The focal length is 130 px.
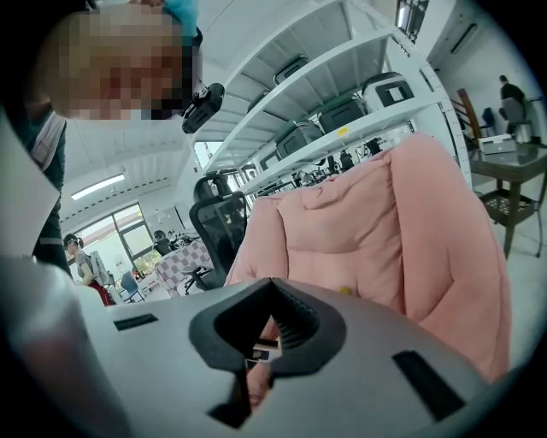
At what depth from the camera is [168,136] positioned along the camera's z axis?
1925 mm

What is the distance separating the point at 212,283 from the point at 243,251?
0.774 m

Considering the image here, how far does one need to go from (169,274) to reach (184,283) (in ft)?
0.612

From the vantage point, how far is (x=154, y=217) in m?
2.897

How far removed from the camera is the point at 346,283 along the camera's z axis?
304mm

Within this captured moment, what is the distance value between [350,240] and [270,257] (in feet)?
0.841

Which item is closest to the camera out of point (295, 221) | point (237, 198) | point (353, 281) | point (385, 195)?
point (385, 195)

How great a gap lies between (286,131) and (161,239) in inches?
85.88

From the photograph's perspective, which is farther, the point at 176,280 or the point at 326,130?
the point at 176,280

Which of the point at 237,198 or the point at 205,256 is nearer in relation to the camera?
the point at 237,198

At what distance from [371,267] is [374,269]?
1.1cm

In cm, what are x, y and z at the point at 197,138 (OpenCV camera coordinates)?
(-87.8, -89.8, 122.2)

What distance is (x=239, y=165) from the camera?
1.690m

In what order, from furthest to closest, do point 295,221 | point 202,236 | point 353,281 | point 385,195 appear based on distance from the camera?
point 202,236
point 295,221
point 353,281
point 385,195

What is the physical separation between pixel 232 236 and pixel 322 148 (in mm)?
804

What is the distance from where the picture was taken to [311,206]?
38.1 centimetres

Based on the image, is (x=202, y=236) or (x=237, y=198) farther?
(x=237, y=198)

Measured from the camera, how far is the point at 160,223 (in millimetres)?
3001

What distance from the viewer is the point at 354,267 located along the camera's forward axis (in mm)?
300

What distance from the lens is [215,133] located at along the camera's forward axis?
4.394 feet

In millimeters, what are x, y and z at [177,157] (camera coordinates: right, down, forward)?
(-2451, -1480, 2647)

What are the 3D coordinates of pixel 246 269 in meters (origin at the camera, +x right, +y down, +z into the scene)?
(-0.092, 0.177, 0.404)

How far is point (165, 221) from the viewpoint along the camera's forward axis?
10.242ft
